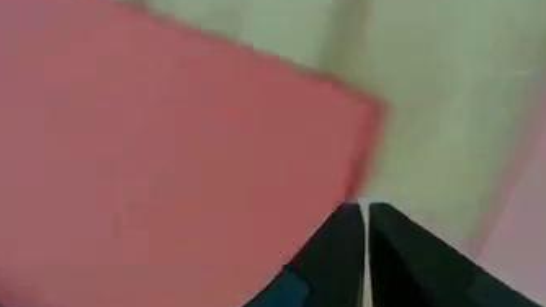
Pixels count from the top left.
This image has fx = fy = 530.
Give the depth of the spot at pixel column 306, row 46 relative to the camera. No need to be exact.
0.25 metres
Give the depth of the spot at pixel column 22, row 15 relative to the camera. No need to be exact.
0.32 metres
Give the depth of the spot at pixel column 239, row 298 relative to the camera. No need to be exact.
0.29 metres
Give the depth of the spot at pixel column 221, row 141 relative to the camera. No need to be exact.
0.28 metres
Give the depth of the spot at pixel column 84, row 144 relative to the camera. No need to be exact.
0.32 metres
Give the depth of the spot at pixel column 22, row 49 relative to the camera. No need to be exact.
0.32 metres
